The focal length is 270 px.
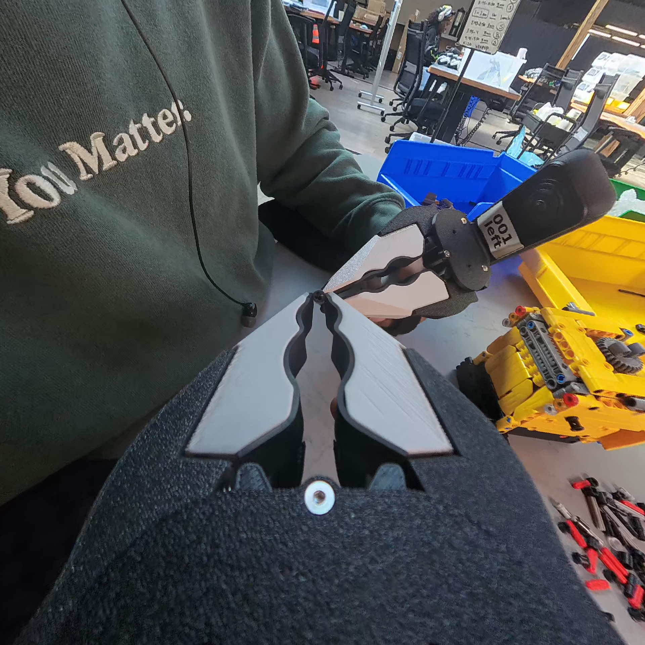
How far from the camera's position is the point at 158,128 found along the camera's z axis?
15.2 cm

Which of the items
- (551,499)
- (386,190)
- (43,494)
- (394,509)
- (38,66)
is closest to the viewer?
(394,509)

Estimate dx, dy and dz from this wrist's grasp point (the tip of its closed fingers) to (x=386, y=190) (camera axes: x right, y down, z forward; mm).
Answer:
(76, -143, 172)

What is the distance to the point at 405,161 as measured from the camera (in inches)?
19.42

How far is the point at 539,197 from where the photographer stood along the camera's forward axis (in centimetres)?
17.8

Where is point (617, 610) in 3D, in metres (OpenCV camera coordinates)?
(0.200, 0.195, 0.183)

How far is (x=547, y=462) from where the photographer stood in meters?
0.244

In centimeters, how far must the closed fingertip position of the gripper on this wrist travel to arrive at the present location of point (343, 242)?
22.9

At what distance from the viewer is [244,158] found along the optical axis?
0.243 meters

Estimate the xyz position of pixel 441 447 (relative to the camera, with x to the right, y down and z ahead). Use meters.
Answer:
(0.028, 0.030, 0.064)

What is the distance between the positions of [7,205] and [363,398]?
0.144 meters

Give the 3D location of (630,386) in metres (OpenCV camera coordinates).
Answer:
(0.200, 0.041, 0.176)

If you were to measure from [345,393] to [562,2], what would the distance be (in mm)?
8099

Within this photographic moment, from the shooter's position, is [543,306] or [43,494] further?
[543,306]

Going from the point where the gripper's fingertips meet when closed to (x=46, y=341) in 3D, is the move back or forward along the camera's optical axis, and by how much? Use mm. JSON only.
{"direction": "back", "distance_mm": 32}

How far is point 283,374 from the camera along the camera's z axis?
0.279ft

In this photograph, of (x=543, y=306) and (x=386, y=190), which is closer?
(x=386, y=190)

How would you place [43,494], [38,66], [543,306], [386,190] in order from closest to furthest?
[38,66] → [43,494] → [386,190] → [543,306]

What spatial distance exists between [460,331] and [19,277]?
370 mm

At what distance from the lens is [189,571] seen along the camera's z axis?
4.3cm

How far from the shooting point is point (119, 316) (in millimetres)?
144

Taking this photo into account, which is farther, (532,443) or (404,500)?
(532,443)

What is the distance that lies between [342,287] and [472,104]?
13.440 ft

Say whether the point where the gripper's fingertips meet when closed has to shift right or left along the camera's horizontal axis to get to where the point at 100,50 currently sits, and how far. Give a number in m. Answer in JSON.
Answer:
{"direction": "left", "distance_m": 0.095}

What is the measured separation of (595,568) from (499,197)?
620 millimetres

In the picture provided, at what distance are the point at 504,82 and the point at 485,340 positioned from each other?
2.905 m

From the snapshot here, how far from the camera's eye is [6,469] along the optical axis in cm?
12.5
